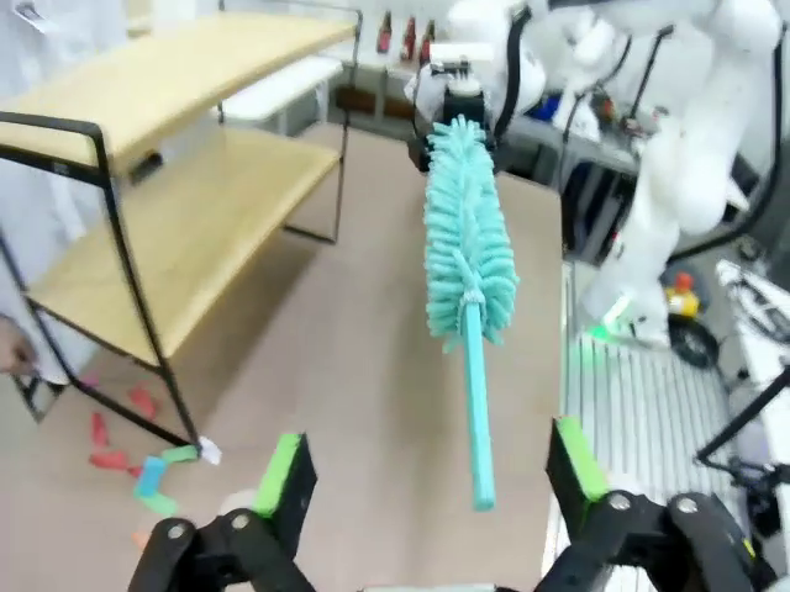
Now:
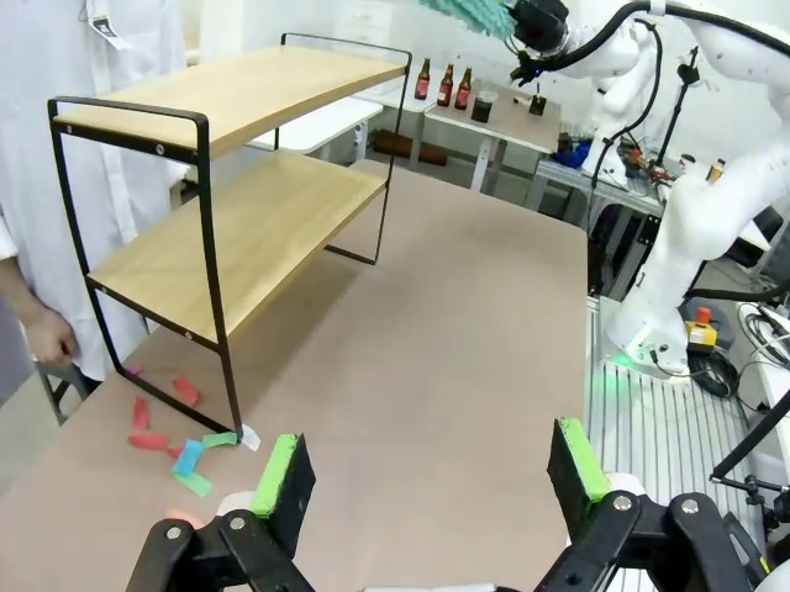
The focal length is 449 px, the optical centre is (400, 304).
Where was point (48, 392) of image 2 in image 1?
[20, 390]
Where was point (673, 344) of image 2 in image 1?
[652, 315]
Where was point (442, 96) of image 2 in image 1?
[405, 50]
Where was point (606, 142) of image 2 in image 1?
[577, 96]
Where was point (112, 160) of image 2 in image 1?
hidden
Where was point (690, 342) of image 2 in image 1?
[670, 312]
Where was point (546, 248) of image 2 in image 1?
[518, 215]
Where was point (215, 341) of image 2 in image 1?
[156, 364]
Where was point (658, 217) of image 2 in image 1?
[633, 176]
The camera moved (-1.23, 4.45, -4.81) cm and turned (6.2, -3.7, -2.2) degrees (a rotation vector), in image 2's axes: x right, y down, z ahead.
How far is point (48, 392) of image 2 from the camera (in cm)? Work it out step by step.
In image 1: (20, 390)
Lens distortion: too large to triangulate
Depth by eye ≈ 113.6 cm
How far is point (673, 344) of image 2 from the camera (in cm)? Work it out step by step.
In image 1: (652, 315)
Lens distortion: too large to triangulate
Depth by eye ≈ 86.4 cm
